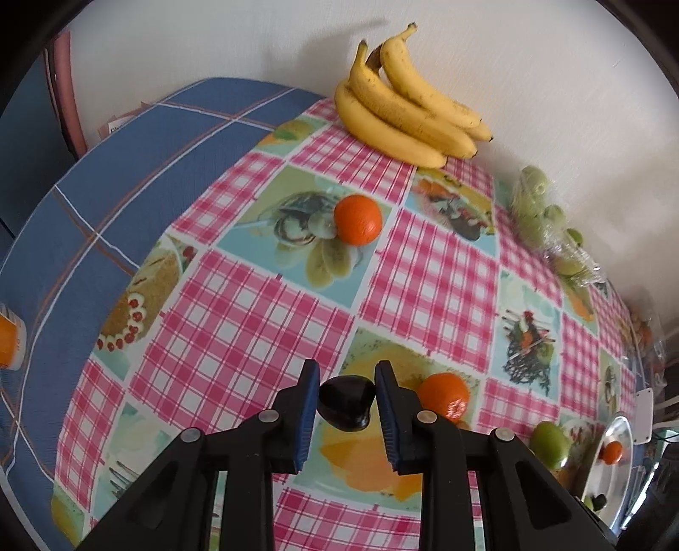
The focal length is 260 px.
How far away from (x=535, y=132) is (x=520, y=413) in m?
0.380

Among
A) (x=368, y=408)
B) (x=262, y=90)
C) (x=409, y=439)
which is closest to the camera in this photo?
(x=409, y=439)

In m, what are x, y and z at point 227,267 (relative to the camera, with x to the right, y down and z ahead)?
(-0.085, -0.022, 0.177)

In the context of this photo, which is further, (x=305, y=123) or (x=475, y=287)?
(x=305, y=123)

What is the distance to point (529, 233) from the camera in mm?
253

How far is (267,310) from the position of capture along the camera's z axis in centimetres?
17.2

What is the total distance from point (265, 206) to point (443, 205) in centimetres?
18.6

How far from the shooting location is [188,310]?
158 mm

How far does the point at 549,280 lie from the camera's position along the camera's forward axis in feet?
0.856

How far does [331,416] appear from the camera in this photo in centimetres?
11.4

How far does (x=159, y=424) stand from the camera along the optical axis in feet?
0.398

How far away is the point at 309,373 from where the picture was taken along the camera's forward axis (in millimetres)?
102

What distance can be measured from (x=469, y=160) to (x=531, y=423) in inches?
14.67

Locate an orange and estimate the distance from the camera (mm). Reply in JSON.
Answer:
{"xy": [445, 393], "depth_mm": 142}

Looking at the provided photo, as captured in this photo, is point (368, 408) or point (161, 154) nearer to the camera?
point (368, 408)

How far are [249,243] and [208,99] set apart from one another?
319 mm

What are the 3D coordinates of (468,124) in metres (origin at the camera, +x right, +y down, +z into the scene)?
(0.158, -0.220, 0.248)

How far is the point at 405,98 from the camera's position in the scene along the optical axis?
23.8 centimetres
